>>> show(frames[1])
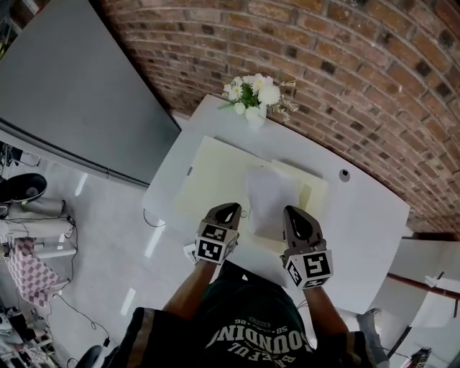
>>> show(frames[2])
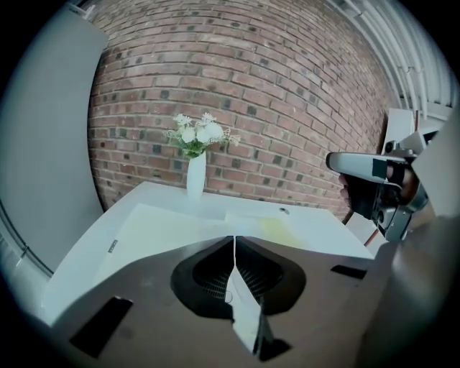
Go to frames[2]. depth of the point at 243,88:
34.7 cm
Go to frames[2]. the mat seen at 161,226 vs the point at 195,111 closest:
the mat seen at 161,226
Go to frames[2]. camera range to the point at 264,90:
35.7 cm
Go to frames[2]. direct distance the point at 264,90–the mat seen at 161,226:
60.7 cm
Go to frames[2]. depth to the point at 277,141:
45.8 cm
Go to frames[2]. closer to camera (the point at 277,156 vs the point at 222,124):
the point at 222,124
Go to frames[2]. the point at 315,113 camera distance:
40.6 cm
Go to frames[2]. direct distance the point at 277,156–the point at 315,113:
31.3 cm
